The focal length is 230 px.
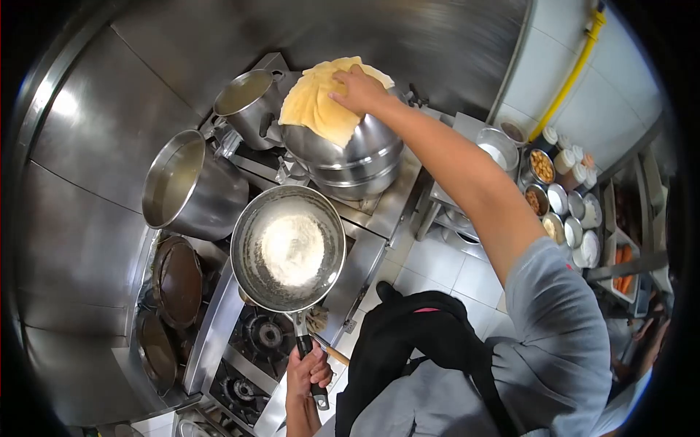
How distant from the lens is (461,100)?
785mm

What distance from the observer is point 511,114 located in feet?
1.977

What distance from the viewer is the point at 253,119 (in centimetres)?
71.0

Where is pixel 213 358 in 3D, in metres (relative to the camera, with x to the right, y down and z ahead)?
(-0.616, 0.642, 0.807)

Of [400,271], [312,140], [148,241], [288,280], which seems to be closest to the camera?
[288,280]

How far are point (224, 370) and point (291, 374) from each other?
763 millimetres

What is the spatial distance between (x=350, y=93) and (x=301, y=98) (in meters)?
0.183

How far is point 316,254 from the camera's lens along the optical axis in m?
0.508

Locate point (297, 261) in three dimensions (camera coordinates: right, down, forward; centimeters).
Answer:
(-10.2, 8.6, 50.6)

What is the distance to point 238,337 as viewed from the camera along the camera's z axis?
2.690 ft

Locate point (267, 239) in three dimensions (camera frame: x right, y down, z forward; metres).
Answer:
(-0.184, 0.036, 0.532)

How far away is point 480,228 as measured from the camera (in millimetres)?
265

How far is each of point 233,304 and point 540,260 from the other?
99.6cm

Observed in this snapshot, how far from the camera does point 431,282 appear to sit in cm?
129.9

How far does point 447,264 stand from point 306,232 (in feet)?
3.590

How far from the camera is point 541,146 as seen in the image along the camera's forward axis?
1.897 feet

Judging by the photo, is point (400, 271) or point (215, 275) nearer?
point (215, 275)

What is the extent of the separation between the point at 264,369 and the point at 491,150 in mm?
1273

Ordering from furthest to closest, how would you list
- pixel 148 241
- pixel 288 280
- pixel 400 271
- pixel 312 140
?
pixel 400 271 > pixel 148 241 > pixel 312 140 > pixel 288 280

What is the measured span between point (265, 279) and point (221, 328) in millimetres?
578

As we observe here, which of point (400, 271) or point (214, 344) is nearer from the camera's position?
point (214, 344)

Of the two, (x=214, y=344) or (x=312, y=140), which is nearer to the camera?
(x=312, y=140)

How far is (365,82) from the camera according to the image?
382 mm
